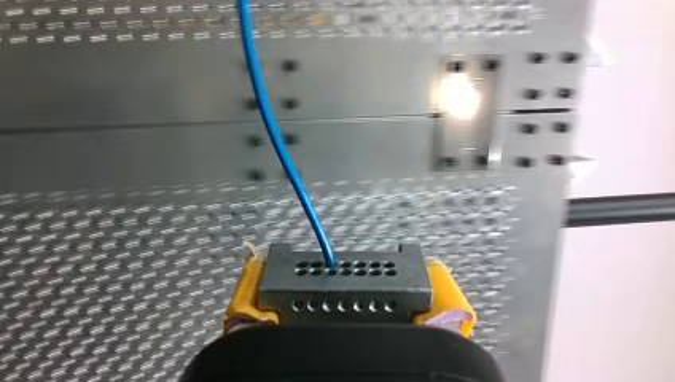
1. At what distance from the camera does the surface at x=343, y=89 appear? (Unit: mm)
Roughly 404 mm from the viewpoint.
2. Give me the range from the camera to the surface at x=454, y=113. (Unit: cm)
Looks like 41.6 cm.
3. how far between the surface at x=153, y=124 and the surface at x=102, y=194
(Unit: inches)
3.0 in or so.
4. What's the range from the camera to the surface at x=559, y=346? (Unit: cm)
I'd estimate 50.5 cm.
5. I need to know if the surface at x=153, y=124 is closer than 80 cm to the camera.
yes
